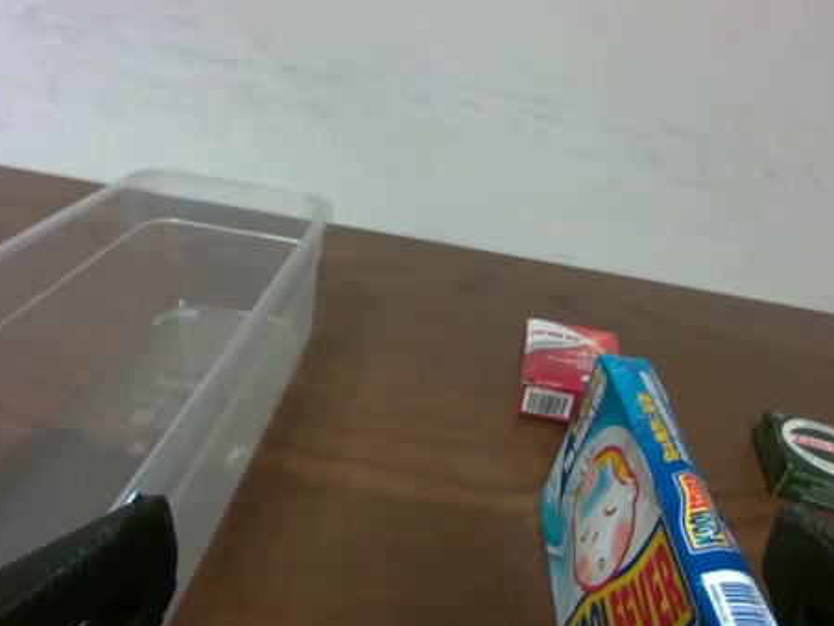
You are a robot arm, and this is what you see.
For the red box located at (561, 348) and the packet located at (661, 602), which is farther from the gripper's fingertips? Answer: red box
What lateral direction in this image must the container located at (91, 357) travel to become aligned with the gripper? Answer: right
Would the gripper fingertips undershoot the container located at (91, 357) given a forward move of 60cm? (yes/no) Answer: No
